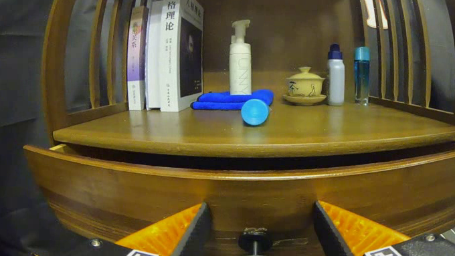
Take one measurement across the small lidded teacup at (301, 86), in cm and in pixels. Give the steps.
Physical size ~ 6.9 cm
Opposite edges: (287, 86), (322, 86)
Size in pixels = 322 - 287 = 35 px
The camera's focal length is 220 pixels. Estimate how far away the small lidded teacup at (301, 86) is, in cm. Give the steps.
Distance from the camera = focal length * physical size / size in pixels = 220 * 6.9 / 35 = 43.4 cm
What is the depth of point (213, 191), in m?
0.137
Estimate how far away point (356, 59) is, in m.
0.424
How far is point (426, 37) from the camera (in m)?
0.246
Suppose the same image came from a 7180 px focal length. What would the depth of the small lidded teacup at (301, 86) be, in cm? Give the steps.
Distance from the camera = focal length * physical size / size in pixels = 7180 * 6.9 / 35 = 1415.5 cm
